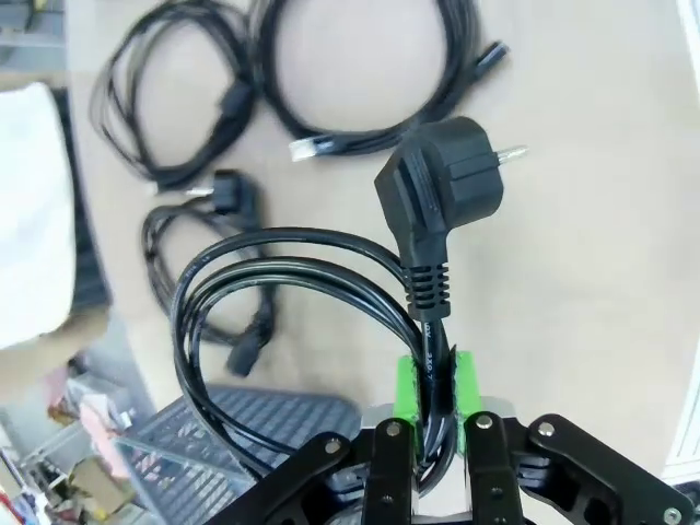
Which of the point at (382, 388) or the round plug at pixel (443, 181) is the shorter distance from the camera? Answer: round plug at pixel (443, 181)
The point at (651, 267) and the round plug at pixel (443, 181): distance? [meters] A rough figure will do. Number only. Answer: 0.22
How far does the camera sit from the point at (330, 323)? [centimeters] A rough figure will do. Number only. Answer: 33
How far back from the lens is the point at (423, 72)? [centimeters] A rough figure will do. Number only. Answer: 24
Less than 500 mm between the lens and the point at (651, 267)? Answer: yes
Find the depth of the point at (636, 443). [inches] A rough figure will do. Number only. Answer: 10
